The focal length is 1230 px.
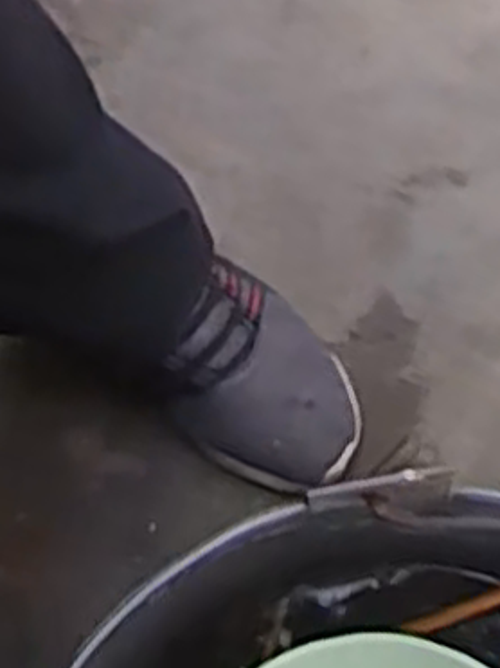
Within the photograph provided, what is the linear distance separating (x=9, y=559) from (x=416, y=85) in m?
0.448

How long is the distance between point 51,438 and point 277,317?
174 mm

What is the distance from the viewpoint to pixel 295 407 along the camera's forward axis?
780 mm

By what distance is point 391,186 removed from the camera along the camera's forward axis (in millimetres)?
894

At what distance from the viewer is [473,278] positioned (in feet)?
2.817

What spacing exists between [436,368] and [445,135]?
0.185 m

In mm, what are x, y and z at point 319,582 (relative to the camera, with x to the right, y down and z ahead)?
(32, 114, 560)

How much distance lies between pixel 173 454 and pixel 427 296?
207 mm

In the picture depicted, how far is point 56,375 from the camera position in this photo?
85.6cm

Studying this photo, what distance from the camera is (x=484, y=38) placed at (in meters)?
0.935

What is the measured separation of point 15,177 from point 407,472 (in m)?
0.285

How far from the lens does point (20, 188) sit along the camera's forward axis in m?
0.636

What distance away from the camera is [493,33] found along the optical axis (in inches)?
36.89

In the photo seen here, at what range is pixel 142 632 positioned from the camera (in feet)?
2.122

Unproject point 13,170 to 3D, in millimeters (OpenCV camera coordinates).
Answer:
(-116, -80, 626)

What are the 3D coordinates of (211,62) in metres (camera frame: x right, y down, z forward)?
(-0.028, -0.201, 0.944)

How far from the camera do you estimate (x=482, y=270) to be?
85.9 centimetres

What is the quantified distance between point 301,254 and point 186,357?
145 millimetres
